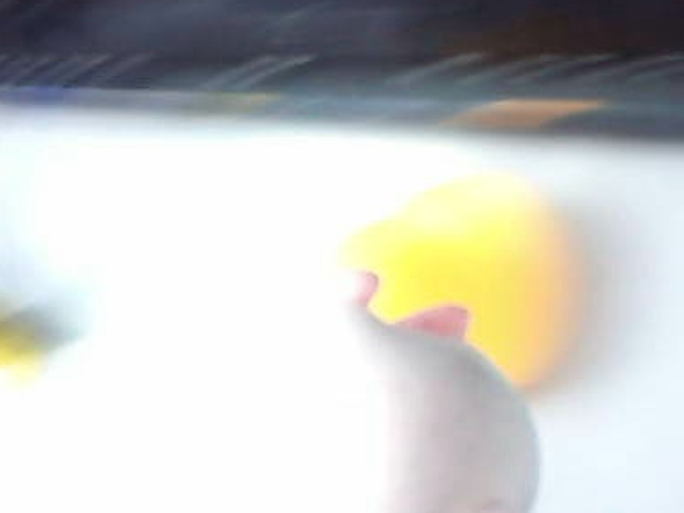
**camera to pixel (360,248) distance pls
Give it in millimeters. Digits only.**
164

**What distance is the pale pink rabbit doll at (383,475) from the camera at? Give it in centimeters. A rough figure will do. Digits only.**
7

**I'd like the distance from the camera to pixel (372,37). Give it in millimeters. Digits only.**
172

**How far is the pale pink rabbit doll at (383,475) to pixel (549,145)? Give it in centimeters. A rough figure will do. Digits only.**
13

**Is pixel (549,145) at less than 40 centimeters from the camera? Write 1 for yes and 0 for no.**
1

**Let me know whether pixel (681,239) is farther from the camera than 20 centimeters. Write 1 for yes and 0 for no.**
0

